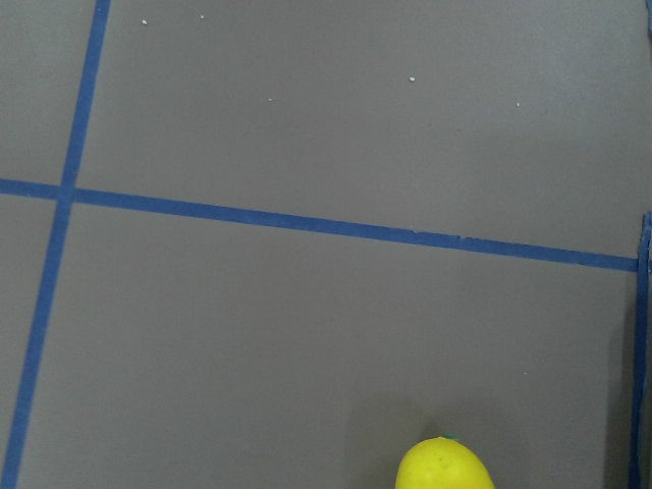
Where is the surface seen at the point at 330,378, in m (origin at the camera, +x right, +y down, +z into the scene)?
(0.003, 0.086, 0.311)

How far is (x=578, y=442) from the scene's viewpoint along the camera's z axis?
316 mm

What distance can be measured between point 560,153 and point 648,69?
10.0 cm

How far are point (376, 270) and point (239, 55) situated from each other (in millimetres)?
178

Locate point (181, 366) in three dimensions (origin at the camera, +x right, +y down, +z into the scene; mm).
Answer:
(-93, 77, 306)

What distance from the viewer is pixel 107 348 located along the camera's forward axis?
0.303 m

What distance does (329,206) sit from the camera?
12.77 inches

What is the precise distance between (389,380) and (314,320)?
0.209ft

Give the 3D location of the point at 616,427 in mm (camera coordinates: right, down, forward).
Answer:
(197, 122, 319)

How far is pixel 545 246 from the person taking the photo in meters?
0.331

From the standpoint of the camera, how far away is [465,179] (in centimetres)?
33.3

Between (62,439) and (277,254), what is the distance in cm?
17.7

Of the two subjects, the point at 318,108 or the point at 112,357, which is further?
the point at 318,108

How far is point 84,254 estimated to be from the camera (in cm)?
30.8

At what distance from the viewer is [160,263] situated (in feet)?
1.022

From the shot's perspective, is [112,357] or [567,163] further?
[567,163]

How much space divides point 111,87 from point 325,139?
150mm

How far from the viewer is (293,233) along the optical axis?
32.0 centimetres

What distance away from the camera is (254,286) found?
1.031 feet

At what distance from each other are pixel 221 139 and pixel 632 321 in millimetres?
312

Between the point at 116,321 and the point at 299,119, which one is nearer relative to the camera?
the point at 116,321
